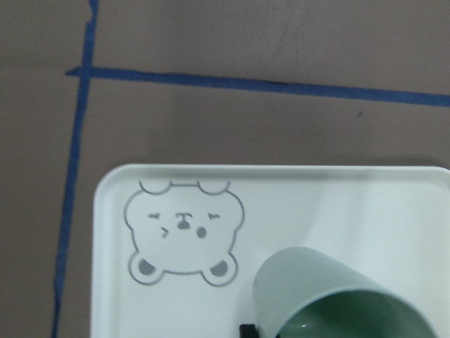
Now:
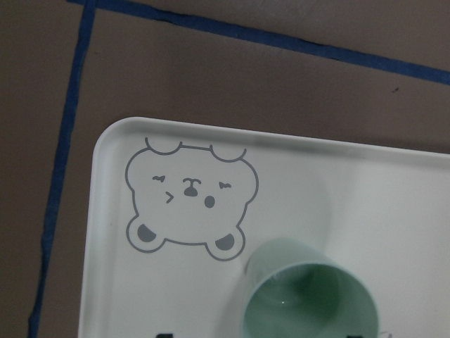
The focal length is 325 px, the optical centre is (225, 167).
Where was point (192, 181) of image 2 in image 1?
[184, 215]
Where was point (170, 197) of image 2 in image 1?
[165, 232]
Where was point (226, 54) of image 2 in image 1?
[204, 101]
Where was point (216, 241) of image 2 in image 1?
[211, 268]
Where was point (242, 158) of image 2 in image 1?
[227, 189]
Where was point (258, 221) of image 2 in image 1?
[248, 247]
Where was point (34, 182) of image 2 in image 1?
[46, 229]
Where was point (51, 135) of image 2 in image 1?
[59, 187]
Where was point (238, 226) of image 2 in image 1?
[230, 252]
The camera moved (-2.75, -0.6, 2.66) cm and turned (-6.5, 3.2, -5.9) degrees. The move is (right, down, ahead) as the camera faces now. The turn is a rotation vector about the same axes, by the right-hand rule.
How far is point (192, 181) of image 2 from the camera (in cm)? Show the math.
Same point in image 1: (184, 215)
Lens distortion: small
With the camera's turn undone = (184, 215) rotated by (6.5, -3.2, 5.9) degrees = (163, 173)
Parallax in x = 163 - 192 = -29 px
Pixels from centre = 163 - 225 = -62 px
Depth = (focal length · move right - pixels from centre · move ahead) / parallax = (325 · (-2.75) - (-62) · 2.66) / (-29) = (-893.75 - (-164.92)) / (-29) = -728.83 / (-29) = 25.1 cm
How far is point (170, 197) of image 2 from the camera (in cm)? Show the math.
Same point in image 1: (165, 232)
Lens distortion: small
With the camera's turn undone = (165, 232) rotated by (6.5, -3.2, 5.9) degrees = (143, 188)
Parallax in x = 143 - 170 = -27 px
Pixels from centre = 143 - 225 = -82 px
Depth = (focal length · move right - pixels from centre · move ahead) / parallax = (325 · (-2.75) - (-82) · 2.66) / (-27) = (-893.75 - (-218.12)) / (-27) = -675.63 / (-27) = 25.0 cm
